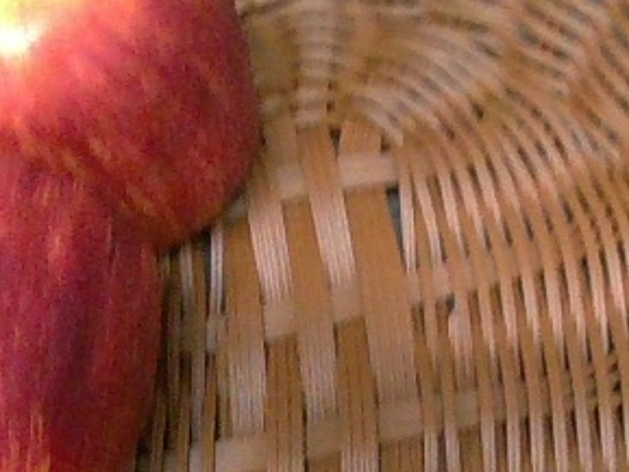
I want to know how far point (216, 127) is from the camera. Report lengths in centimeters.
The depth is 17.5 cm.

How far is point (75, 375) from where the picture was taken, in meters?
Its depth is about 0.135 m.

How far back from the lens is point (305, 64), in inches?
Close to 9.0 in.

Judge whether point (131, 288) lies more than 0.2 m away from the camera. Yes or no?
no

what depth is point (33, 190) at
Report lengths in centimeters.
Depth: 14.1 cm.

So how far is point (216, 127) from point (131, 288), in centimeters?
4.0 cm

